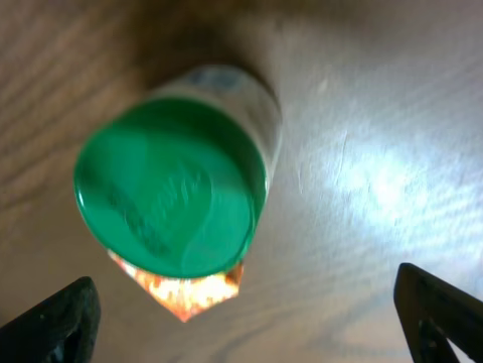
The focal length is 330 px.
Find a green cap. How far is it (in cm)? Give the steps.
Position in the image: (171, 174)
Endpoints: (79, 155), (259, 215)
Span in the image = sqrt((259 - 79)**2 + (215 - 155)**2) = 190 px
Physical span ~ 6.2 cm
Distance = focal length * physical span / span in the image = 330 * 6.2 / 190 = 10.8 cm
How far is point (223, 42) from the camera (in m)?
0.16
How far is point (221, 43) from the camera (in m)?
0.16
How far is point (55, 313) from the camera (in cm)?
7.5
